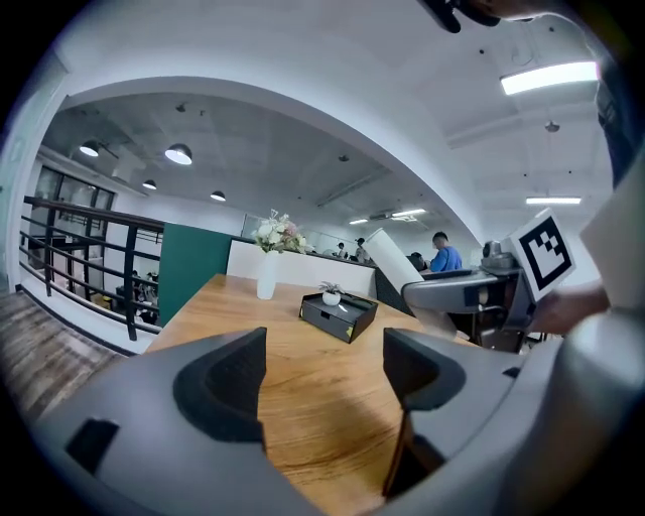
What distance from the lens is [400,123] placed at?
4.723 feet

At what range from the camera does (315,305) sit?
18.92 inches

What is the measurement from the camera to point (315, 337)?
0.40 m

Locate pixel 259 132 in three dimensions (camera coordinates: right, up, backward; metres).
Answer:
(-1.336, 2.563, -2.452)

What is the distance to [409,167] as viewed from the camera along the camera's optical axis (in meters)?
1.47

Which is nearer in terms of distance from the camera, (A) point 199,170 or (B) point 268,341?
(B) point 268,341

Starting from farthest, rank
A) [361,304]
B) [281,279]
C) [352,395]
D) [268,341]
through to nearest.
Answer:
1. [281,279]
2. [361,304]
3. [268,341]
4. [352,395]

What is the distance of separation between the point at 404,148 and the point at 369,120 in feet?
1.82

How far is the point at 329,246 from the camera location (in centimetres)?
556.7

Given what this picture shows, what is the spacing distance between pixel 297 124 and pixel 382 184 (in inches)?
100.68

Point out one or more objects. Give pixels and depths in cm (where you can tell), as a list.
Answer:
- black railing (86, 246)
- white counter (301, 272): 96.7 cm

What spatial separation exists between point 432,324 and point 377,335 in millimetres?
404

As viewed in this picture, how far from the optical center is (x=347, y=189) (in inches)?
169.70

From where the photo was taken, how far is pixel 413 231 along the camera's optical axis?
5130mm

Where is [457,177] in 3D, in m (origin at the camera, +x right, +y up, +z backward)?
(2.556, 1.541, -2.184)

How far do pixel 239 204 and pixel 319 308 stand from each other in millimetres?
5221

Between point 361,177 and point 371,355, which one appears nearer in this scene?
point 371,355

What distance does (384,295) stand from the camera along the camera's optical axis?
116.8 cm
